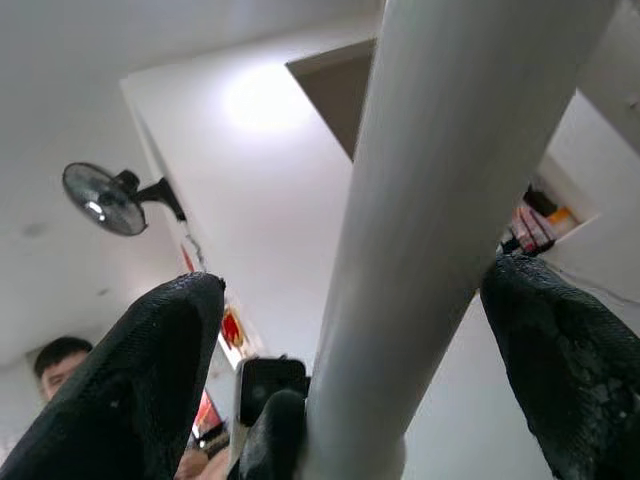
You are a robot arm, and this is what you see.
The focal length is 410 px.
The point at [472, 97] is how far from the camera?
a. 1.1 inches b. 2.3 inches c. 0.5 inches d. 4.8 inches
b
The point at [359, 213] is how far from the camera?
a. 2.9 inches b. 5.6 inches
a
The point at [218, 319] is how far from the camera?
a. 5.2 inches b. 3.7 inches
b
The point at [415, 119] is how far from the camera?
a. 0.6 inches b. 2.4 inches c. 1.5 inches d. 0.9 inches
b
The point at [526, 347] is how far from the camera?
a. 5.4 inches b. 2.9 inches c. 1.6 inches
b
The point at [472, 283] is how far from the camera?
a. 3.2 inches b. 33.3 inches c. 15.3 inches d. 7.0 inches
a
